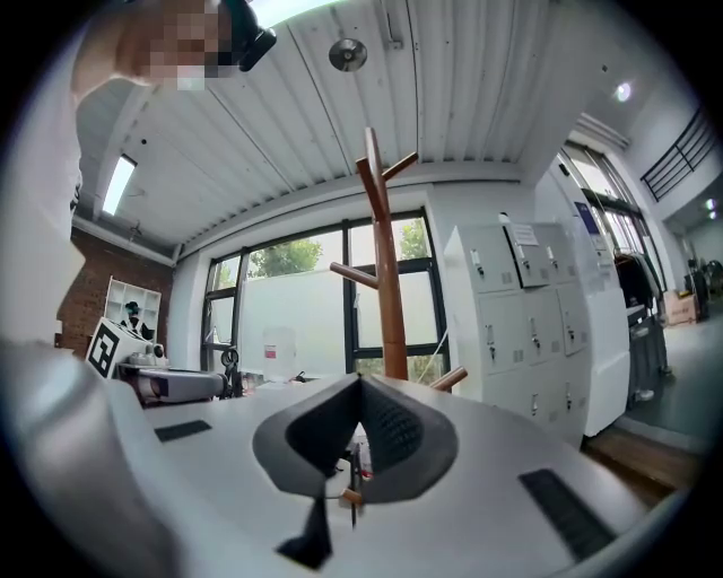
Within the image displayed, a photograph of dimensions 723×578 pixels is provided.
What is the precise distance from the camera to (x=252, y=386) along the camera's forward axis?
73.31 inches

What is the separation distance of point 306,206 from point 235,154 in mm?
977

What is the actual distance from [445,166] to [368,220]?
107.5cm

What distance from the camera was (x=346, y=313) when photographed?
5.708 feet

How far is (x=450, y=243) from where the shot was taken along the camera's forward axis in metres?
1.149

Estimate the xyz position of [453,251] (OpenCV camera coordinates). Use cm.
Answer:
(62.8, -27.5, 110.1)

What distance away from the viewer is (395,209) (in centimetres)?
189.2

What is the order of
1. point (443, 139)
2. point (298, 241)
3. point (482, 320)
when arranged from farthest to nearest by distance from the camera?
point (298, 241), point (443, 139), point (482, 320)

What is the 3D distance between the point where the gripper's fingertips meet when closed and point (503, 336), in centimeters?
104.0

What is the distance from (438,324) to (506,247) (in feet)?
2.994

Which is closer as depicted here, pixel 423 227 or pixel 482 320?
pixel 482 320

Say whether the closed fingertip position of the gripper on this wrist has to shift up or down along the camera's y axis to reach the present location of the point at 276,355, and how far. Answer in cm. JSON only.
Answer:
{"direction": "down", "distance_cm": 44.8}

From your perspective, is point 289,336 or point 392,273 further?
point 289,336

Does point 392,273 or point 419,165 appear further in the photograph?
point 419,165

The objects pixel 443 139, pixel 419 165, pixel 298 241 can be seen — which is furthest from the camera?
pixel 298 241

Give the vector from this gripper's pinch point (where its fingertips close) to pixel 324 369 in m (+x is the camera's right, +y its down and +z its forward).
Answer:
(-0.412, 0.801, 1.608)

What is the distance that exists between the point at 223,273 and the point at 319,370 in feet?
7.671

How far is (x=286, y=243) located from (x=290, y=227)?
10.21 inches

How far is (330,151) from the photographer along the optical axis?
1.413 m

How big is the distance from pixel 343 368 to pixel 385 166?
222.4 centimetres

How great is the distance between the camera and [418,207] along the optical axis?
184.7 centimetres

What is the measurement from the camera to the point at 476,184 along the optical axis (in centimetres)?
151.7

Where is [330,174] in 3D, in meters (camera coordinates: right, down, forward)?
(-0.374, -1.303, 1.684)

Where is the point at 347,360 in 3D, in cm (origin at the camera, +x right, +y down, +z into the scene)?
(-16.5, 70.9, 164.1)

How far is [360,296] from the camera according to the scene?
1764 millimetres

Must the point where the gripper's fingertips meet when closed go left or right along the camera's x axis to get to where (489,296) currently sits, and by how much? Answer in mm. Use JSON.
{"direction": "right", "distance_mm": 716}

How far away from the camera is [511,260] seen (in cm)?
84.4
